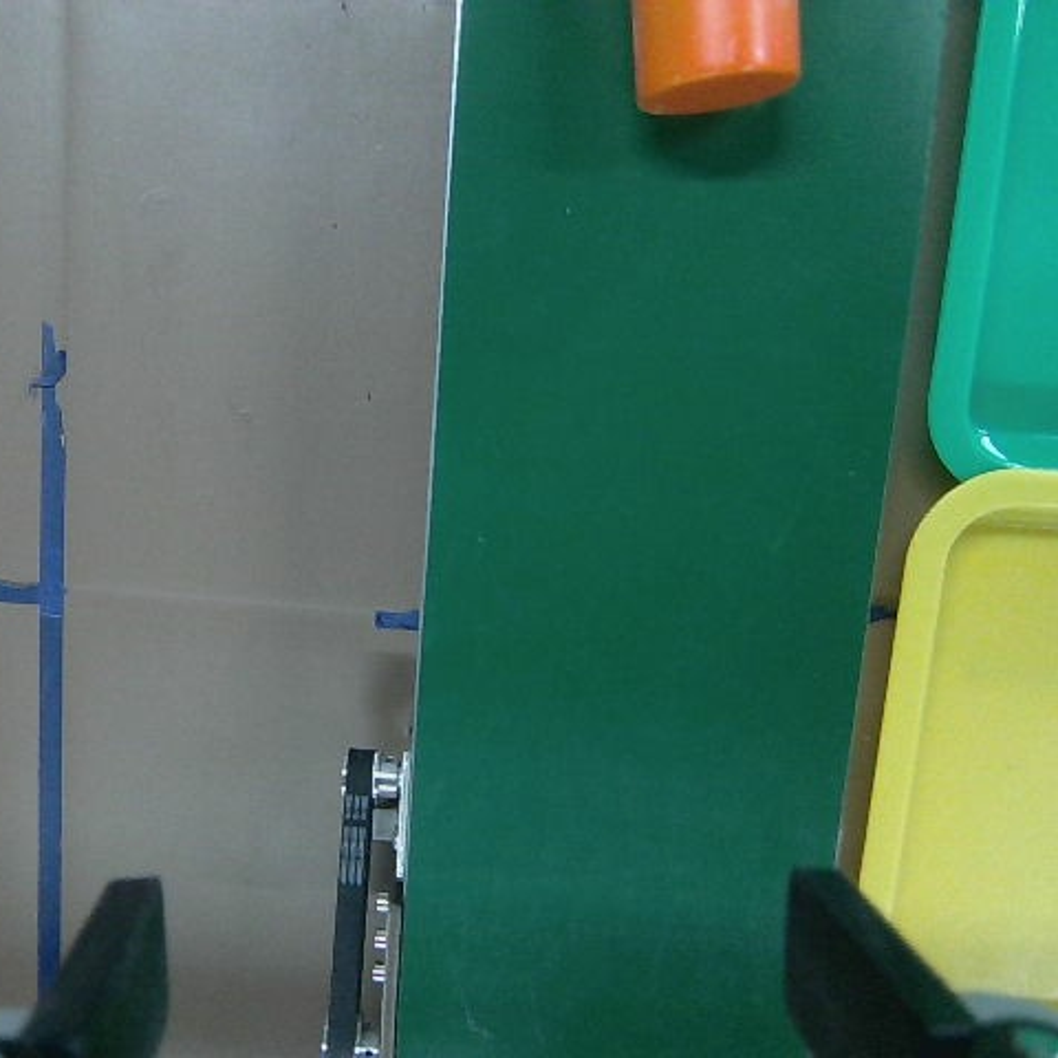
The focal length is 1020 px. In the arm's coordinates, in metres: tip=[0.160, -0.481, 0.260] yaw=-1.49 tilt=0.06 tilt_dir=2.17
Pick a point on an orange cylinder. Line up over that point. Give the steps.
Orange cylinder: at (706, 54)
Where the gripper would land: (461, 631)
Offset right in the image ~ 0.071 m
Offset up in the image ~ 0.175 m
Image right, in the arm's axes = (cos(yaw), sin(yaw)) = (cos(-1.49), sin(-1.49)) = (0.081, -0.997)
Image up, in the arm's axes = (-sin(yaw), cos(yaw)) = (0.997, 0.081)
Move = offset right * image right + offset up * image up = 0.071 * (0.081, -0.997) + 0.175 * (0.997, 0.081) = (0.180, -0.057) m
New position = tip + move = (0.160, -0.481) + (0.180, -0.057) = (0.340, -0.538) m
Distance to move = sqrt(0.180**2 + (-0.057)**2) = 0.189 m
Lined up before moving (within 0.02 m)? 0.189 >= 0.02, so no
